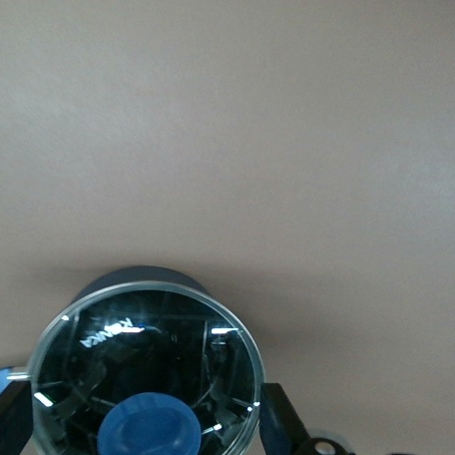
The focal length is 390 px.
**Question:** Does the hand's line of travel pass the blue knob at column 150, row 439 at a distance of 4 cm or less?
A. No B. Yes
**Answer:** A

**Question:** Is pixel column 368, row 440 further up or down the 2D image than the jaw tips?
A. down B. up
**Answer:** A

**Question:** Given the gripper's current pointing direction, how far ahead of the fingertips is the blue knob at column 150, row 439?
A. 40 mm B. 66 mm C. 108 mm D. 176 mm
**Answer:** B

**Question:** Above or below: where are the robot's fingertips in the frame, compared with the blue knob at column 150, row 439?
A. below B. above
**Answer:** B

